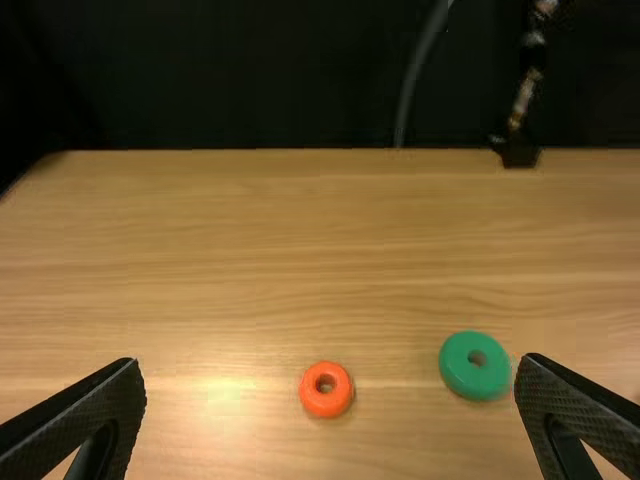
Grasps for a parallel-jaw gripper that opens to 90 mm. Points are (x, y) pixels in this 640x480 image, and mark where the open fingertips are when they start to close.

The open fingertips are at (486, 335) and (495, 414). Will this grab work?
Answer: Yes

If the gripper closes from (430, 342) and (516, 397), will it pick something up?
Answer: Yes

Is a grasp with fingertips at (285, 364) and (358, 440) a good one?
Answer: Yes

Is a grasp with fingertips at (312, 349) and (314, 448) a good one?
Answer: Yes

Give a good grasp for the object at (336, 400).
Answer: [[286, 394], [364, 393]]

